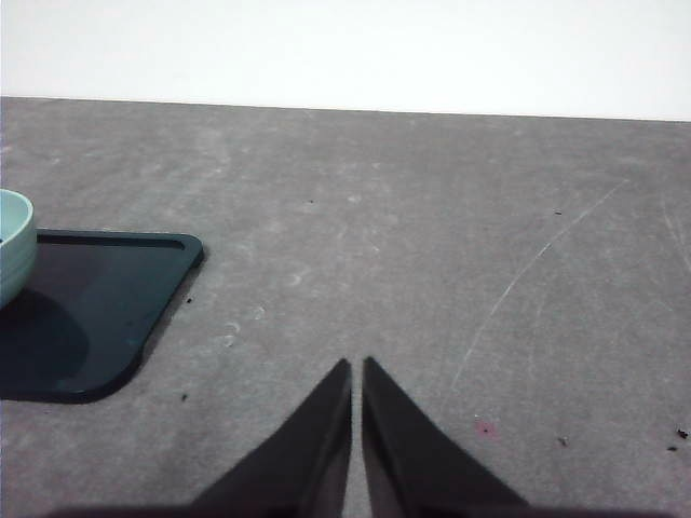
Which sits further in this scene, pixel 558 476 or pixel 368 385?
pixel 558 476

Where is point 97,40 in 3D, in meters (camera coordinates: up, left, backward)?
(0.291, 0.342, -0.653)

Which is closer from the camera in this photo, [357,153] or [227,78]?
[357,153]

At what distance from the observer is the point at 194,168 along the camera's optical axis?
50.9 centimetres

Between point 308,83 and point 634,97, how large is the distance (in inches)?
16.75

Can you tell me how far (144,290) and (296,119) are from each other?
379 mm

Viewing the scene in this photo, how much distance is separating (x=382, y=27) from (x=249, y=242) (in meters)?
0.38

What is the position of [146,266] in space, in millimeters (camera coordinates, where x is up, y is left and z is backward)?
(-6, 151, -356)

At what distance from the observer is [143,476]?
222mm

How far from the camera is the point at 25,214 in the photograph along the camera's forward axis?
0.32m

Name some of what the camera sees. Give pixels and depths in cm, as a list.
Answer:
- tray (98, 303): 32.0 cm
- bowl (13, 243): 28.0 cm

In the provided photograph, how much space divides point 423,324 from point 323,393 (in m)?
0.21

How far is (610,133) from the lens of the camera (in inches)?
23.81

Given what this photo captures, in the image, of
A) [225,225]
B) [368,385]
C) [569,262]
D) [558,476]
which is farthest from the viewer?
[225,225]

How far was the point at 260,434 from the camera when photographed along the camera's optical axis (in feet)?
0.79

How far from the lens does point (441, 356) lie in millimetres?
286

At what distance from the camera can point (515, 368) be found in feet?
0.91

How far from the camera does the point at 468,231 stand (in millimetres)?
405
